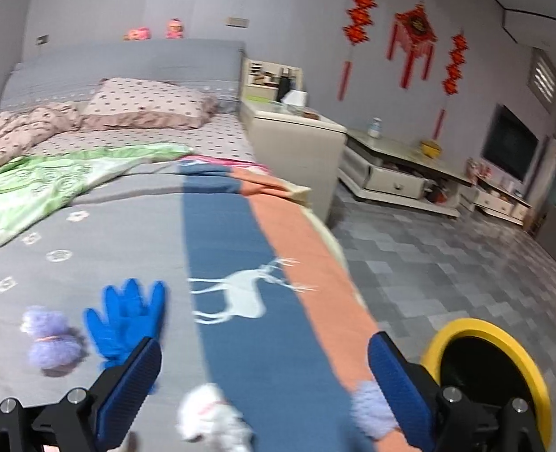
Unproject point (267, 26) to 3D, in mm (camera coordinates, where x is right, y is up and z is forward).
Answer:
(-60, 1632, 1809)

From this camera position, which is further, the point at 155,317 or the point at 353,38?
the point at 353,38

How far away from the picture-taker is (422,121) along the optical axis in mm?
2504

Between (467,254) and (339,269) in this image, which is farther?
(467,254)

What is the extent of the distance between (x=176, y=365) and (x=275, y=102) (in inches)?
71.23

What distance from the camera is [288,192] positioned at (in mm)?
591

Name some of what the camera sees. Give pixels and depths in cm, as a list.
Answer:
- bed [120, 244]: 39.4 cm
- crumpled white tissue [215, 424]: 16.2 cm
- blue glove [127, 316]: 27.2 cm

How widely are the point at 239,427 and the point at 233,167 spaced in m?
0.613

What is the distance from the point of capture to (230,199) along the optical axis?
1.799ft

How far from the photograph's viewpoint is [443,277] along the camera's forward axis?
1.441 m

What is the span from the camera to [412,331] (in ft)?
3.337

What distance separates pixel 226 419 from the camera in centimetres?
16.4

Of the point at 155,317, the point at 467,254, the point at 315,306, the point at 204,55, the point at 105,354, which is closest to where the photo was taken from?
the point at 105,354

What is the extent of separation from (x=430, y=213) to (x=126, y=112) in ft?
8.361

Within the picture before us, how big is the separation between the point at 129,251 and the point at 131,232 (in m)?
0.053

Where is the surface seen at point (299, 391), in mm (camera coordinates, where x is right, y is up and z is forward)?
(22, -158, 232)

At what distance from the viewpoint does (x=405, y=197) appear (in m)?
2.130

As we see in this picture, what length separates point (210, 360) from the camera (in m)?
0.249
